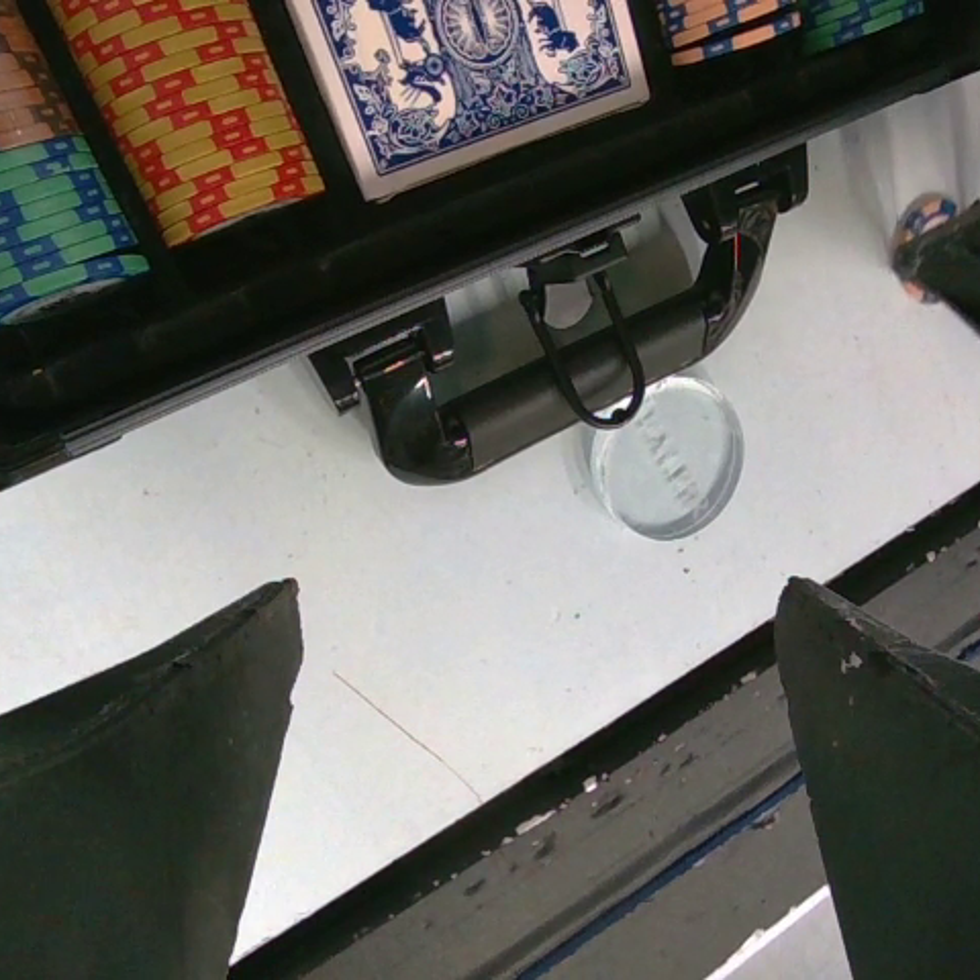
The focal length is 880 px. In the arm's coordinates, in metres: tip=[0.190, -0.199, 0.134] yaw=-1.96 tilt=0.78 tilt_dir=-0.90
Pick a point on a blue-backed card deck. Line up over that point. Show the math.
Blue-backed card deck: pixel (456, 76)
Going straight down, the gripper lands at: (352, 476)
Error right in the image ≈ 0.025 m
Error up in the image ≈ 0.108 m
Image right, in the arm's axes = (cos(yaw), sin(yaw)) = (cos(-1.96), sin(-1.96)) = (-0.379, -0.925)
Image up, in the arm's axes = (-sin(yaw), cos(yaw)) = (0.925, -0.379)
Move = error right * image right + error up * image up = 0.025 * (-0.379, -0.925) + 0.108 * (0.925, -0.379) = (0.090, -0.064) m
Goal = tip + move = (0.190, -0.199) + (0.090, -0.064) = (0.280, -0.263) m
Length of the move = sqrt(0.090^2 + (-0.064)^2) = 0.110 m
Lined up before moving (within 0.02 m)? 0.110 >= 0.02, so no
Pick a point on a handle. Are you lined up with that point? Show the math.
Handle: pixel (450, 439)
Going straight down, the gripper lands at: (352, 476)
Error right in the image ≈ 0.023 m
Error up in the image ≈ 0.012 m
Image right, in the arm's axes = (cos(yaw), sin(yaw)) = (cos(-1.96), sin(-1.96)) = (-0.379, -0.925)
Image up, in the arm's axes = (-sin(yaw), cos(yaw)) = (0.925, -0.379)
Move = error right * image right + error up * image up = 0.023 * (-0.379, -0.925) + 0.012 * (0.925, -0.379) = (0.002, -0.026) m
Goal = tip + move = (0.190, -0.199) + (0.002, -0.026) = (0.192, -0.225) m
Length of the move = sqrt(0.002^2 + (-0.026)^2) = 0.026 m
Lined up (within 0.02 m)? 0.026 >= 0.02, so no
